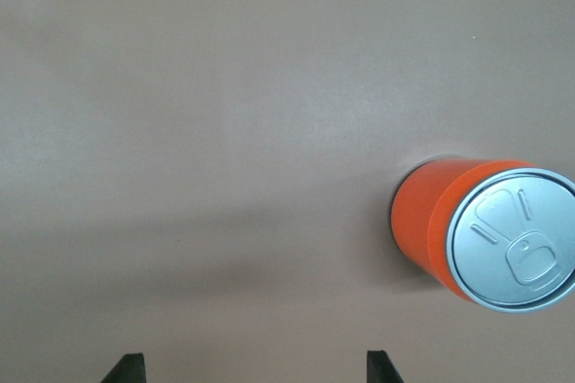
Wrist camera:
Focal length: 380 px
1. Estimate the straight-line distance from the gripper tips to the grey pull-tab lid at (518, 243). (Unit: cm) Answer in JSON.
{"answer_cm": 37.0}
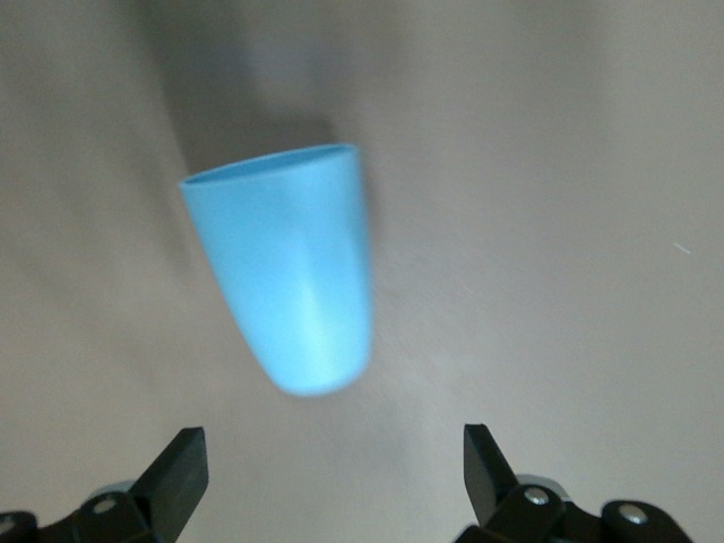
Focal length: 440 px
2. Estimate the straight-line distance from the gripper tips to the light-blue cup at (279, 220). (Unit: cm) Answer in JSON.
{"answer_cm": 8.2}
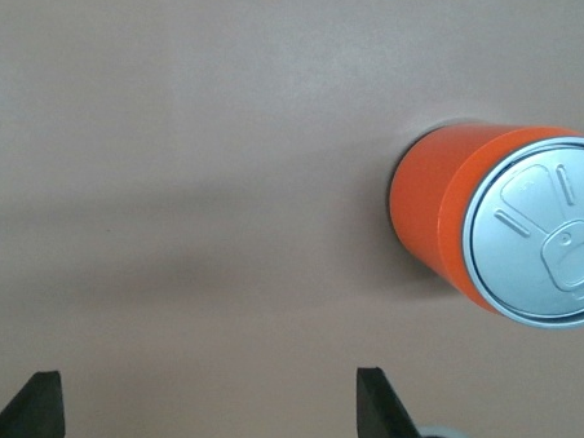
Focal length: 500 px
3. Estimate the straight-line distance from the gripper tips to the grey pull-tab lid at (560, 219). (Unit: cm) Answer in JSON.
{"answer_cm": 37.2}
